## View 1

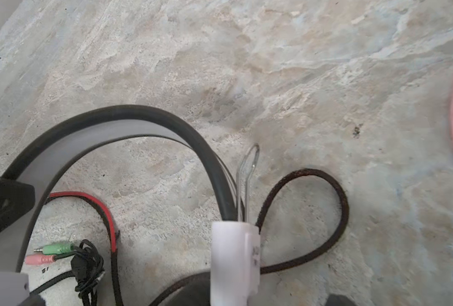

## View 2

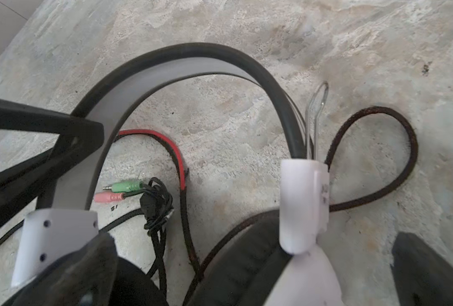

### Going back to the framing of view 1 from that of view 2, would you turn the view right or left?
right

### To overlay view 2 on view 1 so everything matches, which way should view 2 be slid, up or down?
down

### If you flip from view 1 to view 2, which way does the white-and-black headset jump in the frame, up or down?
up

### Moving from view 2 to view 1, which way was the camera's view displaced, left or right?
right

